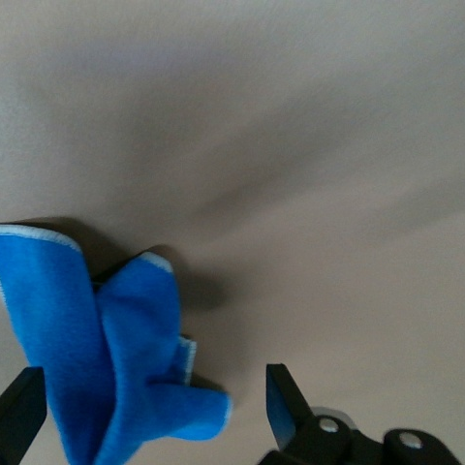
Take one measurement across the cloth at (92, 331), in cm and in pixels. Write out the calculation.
Physical size ≈ 9.7 cm
Endpoints: (28, 359), (177, 295)
Size in the image = √((177 − 28)² + (359 − 295)²) = 162 px
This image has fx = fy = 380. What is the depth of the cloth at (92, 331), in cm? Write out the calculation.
Depth = focal length × physical size ÷ size in the image = 380 × 9.7 ÷ 162 = 22.8 cm
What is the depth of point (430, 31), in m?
0.157
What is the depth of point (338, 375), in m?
0.271
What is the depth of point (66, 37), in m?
0.168
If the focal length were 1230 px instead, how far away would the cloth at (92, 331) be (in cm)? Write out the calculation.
Depth = focal length × physical size ÷ size in the image = 1230 × 9.7 ÷ 162 = 73.6 cm
